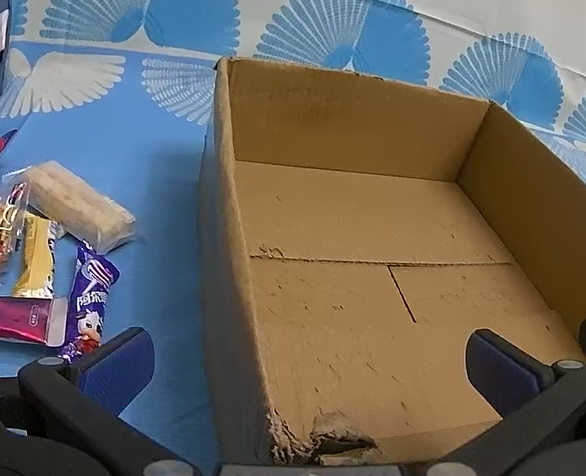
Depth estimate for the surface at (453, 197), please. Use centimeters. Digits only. 48.5
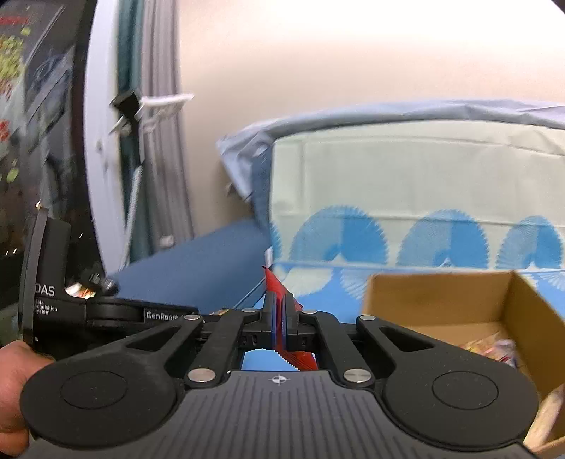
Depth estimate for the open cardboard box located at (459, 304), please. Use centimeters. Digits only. 37.2
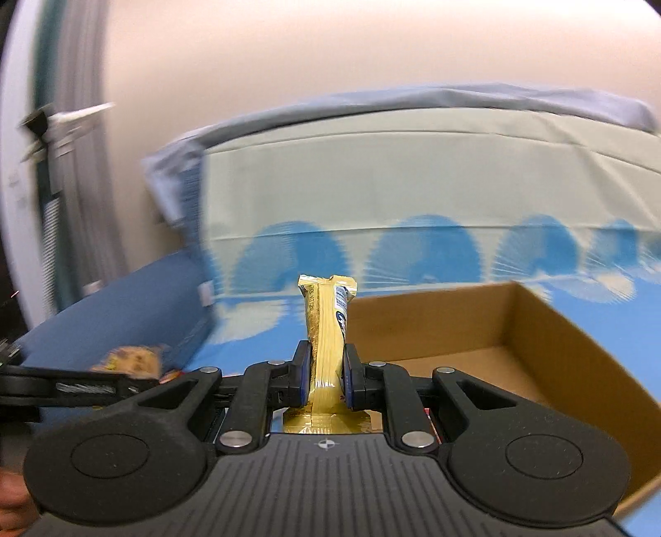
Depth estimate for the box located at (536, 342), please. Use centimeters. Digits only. 31.5
